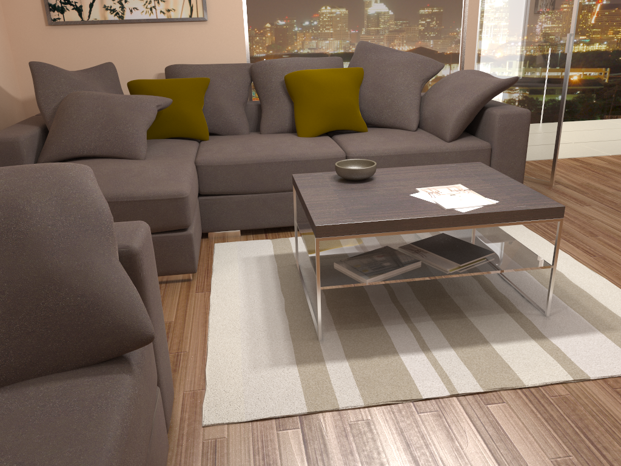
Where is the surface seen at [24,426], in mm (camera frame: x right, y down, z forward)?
(-593, 402, 1115)

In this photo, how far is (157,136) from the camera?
401 cm

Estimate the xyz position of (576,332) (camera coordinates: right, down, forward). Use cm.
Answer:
(120, 45, 242)

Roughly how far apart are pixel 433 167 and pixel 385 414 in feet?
5.16

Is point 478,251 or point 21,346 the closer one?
point 21,346

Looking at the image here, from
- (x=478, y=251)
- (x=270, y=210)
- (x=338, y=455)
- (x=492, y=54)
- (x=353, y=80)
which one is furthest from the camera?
(x=492, y=54)

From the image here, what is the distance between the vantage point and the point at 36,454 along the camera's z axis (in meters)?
1.05

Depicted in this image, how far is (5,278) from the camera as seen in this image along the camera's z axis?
1262mm

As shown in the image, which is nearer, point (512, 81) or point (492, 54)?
point (512, 81)

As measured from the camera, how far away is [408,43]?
484 centimetres

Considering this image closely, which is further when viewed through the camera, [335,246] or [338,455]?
[335,246]

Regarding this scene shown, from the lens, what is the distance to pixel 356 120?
4.04 m

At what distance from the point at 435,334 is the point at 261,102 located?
253cm

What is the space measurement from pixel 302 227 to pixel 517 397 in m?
1.46

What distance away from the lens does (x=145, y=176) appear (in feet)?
9.92

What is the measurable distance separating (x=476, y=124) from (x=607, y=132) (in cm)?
366

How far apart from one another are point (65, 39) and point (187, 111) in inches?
52.7

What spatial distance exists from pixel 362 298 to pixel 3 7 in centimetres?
373

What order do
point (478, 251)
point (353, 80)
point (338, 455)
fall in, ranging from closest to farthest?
point (338, 455) → point (478, 251) → point (353, 80)

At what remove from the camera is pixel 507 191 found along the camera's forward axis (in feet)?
8.48

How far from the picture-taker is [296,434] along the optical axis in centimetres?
188

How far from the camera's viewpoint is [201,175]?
3479 mm

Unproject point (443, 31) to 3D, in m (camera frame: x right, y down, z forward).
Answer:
(1.20, -1.81, 4.85)
